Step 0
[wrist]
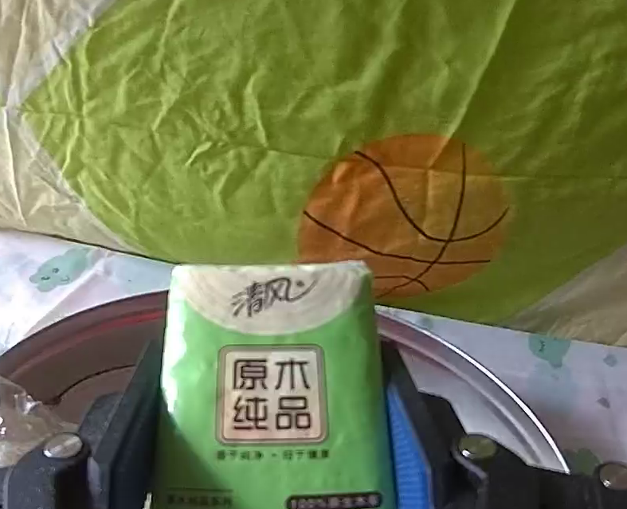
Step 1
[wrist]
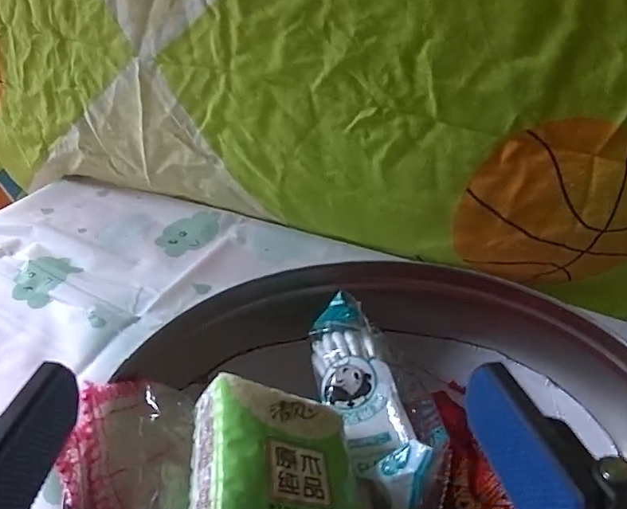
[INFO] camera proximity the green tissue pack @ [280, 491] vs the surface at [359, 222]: The green tissue pack @ [280, 491].
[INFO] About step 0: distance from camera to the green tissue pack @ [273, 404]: 9.6 cm.
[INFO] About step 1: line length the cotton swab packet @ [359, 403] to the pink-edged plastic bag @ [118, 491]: 10.1 cm.
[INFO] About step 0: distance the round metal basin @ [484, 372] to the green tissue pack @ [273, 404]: 16.9 cm.
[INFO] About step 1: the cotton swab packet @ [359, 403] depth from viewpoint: 19.3 cm.
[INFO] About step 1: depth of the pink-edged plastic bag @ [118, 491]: 13.1 cm.
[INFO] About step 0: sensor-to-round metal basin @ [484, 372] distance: 23.3 cm.
